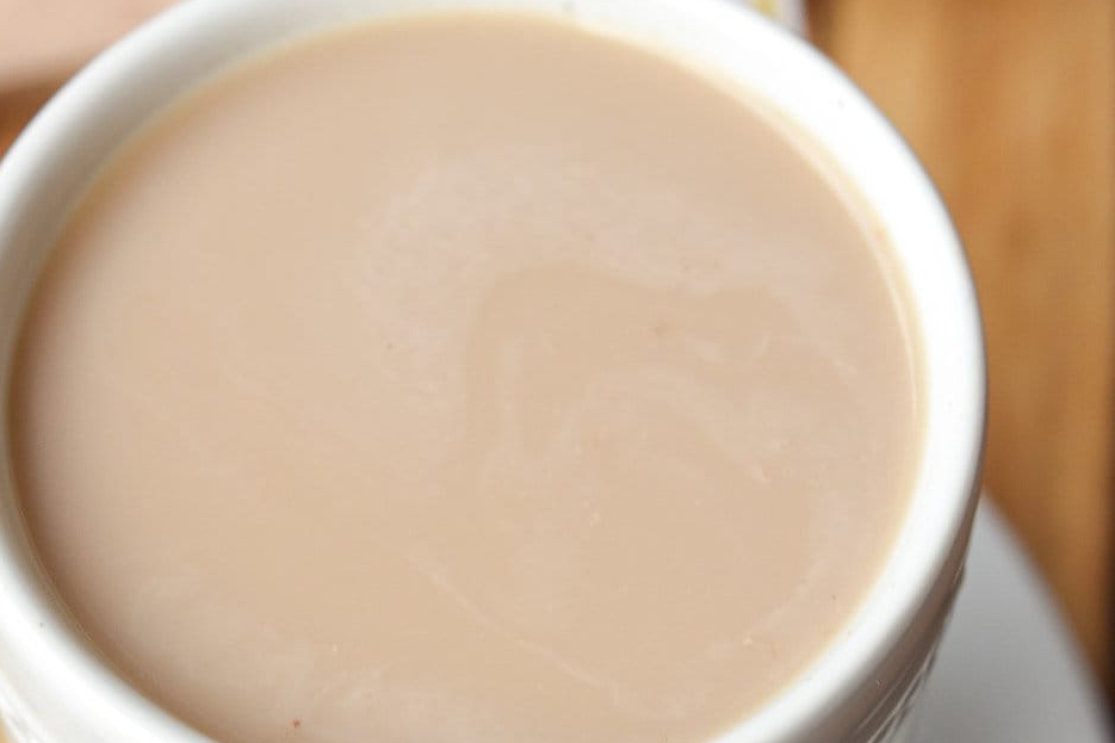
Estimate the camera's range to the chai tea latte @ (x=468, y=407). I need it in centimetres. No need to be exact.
About 31 centimetres

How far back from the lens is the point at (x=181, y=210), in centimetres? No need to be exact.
About 33 centimetres

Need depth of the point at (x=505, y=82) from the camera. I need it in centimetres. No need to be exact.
About 33 centimetres

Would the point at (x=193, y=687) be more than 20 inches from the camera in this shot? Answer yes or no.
No

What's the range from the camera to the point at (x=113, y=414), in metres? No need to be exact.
About 0.32 metres

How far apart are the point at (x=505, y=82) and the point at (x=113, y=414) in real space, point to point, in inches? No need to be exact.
About 2 inches

